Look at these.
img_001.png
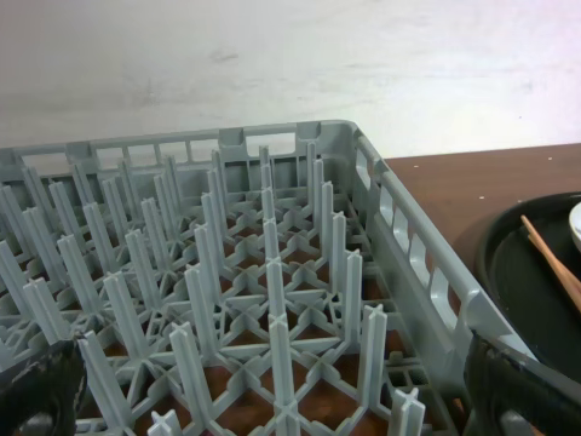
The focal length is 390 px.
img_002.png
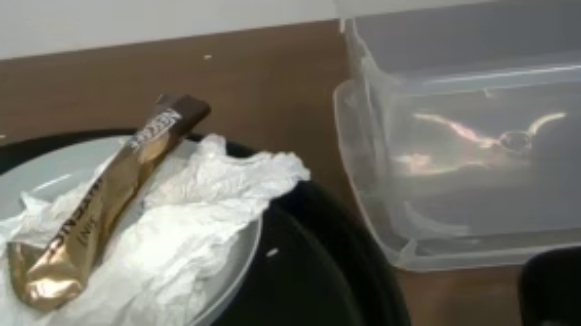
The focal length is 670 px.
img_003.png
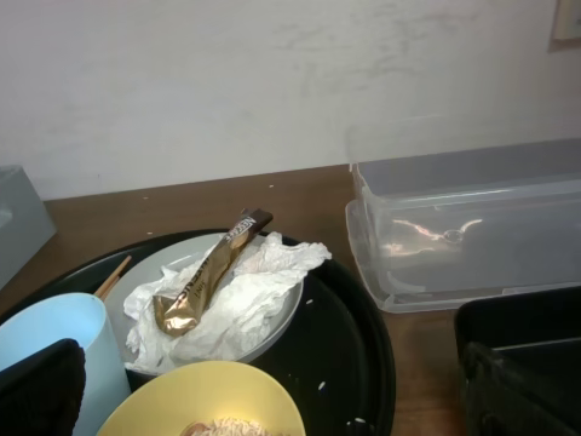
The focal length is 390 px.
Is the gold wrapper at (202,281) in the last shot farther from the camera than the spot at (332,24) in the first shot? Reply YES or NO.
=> NO
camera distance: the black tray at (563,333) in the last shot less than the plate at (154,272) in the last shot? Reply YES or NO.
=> YES
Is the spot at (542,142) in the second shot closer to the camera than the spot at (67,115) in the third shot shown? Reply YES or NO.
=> YES
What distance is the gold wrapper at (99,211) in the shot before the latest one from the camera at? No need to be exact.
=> 329 mm
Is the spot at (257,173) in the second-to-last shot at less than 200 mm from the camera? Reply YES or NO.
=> NO
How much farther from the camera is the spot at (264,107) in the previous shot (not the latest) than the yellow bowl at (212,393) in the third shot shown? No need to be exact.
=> 244 mm
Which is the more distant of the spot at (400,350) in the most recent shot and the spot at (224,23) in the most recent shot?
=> the spot at (224,23) in the most recent shot
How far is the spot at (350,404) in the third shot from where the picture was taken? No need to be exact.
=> 262 mm
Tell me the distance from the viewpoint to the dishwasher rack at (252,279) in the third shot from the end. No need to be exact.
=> 355 mm
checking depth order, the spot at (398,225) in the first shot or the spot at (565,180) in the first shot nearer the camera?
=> the spot at (398,225) in the first shot
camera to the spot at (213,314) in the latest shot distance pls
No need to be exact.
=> 321 mm
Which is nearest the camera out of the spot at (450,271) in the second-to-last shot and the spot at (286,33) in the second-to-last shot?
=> the spot at (450,271) in the second-to-last shot
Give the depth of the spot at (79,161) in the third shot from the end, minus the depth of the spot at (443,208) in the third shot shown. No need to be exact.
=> 196 mm
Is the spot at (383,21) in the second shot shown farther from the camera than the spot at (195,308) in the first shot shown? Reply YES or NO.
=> YES
